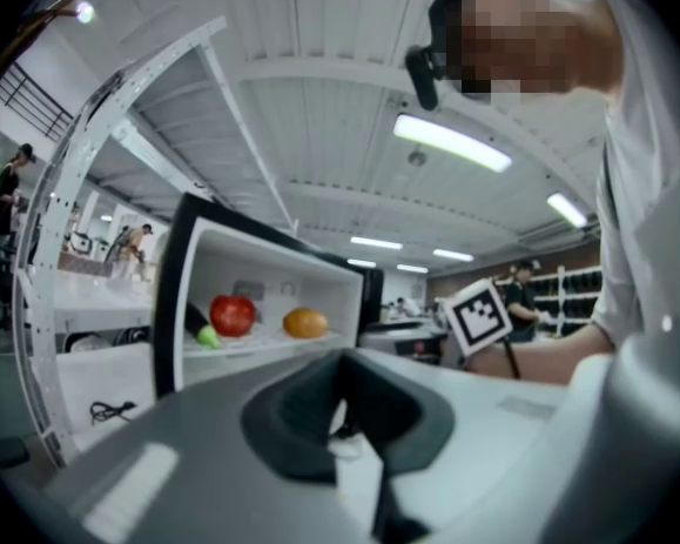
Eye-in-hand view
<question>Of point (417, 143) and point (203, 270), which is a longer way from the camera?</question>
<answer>point (417, 143)</answer>
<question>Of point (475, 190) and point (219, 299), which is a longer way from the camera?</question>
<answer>point (475, 190)</answer>
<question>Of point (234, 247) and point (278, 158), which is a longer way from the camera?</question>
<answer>point (278, 158)</answer>
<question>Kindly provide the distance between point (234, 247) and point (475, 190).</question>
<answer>313.0 cm</answer>
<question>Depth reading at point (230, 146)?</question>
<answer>71.5 cm</answer>
